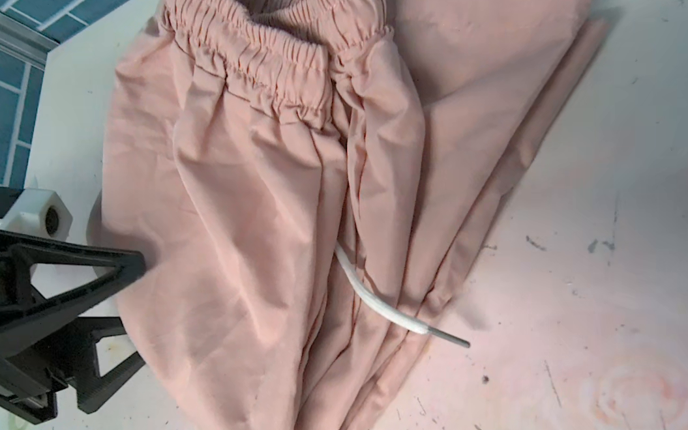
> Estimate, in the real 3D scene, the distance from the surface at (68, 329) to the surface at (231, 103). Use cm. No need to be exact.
Around 17 centimetres, point to point.
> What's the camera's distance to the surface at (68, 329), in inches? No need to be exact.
The depth is 11 inches.
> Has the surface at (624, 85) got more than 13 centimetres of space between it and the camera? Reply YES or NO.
YES.
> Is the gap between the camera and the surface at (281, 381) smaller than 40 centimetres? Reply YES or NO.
YES.
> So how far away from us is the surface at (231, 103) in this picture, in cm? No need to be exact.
Looks like 27 centimetres.
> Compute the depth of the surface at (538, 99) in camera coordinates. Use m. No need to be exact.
Depth: 0.21 metres.
